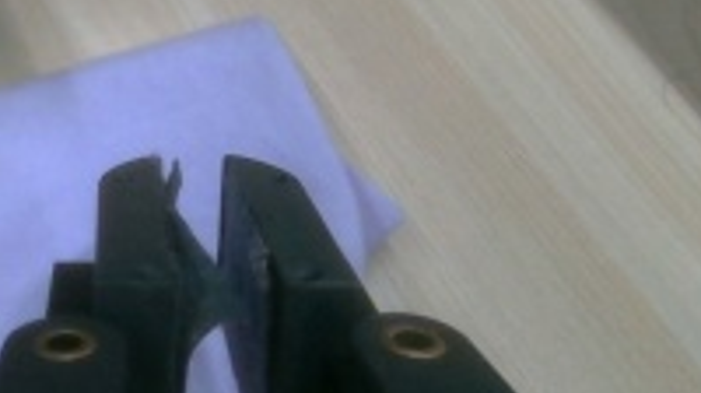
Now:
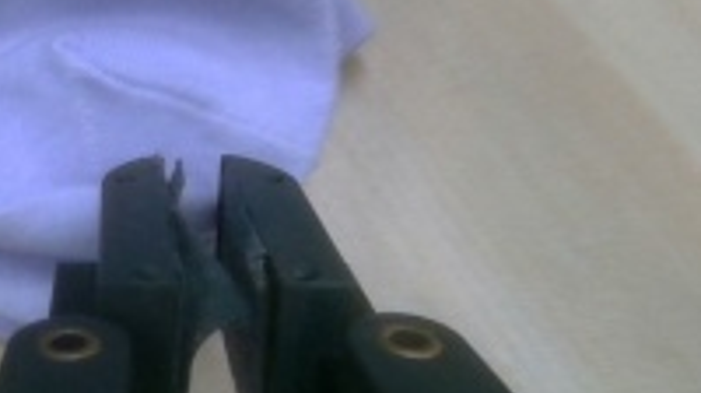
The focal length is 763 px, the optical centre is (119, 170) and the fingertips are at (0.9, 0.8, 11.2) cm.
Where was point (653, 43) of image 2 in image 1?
[572, 147]
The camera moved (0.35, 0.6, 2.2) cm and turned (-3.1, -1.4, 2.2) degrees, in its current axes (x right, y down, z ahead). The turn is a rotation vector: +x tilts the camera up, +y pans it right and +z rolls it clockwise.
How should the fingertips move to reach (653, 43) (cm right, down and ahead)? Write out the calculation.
In image 1: (572, 147)
Lens distortion: small
With the camera's turn undone = (572, 147) rotated by (3.1, 1.4, -2.2) degrees = (597, 87)
Shift in x = 597 - 653 = -56 px
Pixels from centre = 597 - 119 = 478 px
Depth = (focal length * move right - pixels from centre * move ahead) / shift = (763 * 0.35 - 478 * 2.2) / (-56) = (267.05 - 1051.6) / (-56) = -784.55 / (-56) = 14.0 cm
Right of the camera = (x - centre x) * depth / focal length = (653 - 119) * 14.0 / 763 = 9.8 cm
Down from the camera = (y - centre y) * depth / focal length = (43 - 170) * 14.0 / 763 = -2.3 cm
Offset = (right, down, depth) - fingertips = (9.8, -2.3, 14.0) - (0.9, 0.8, 11.2) = (8.9, -3.1, 2.8) cm
Between the fingers? no
